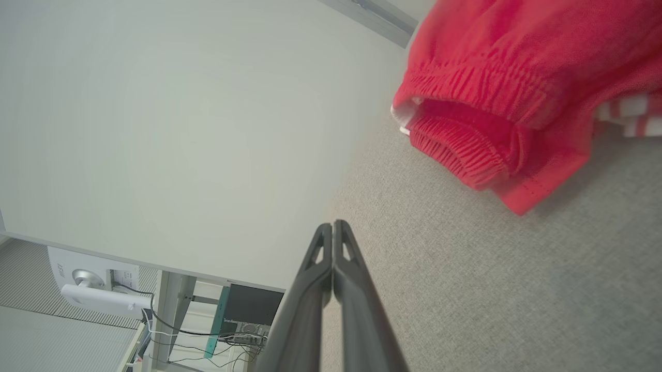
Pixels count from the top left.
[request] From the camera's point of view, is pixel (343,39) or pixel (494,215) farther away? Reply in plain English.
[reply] Pixel (343,39) is further away.
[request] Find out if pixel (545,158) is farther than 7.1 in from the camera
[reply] No
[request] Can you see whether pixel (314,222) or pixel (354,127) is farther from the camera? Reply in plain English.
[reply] My answer is pixel (314,222).
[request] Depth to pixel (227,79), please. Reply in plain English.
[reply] It's 24.7 in away.
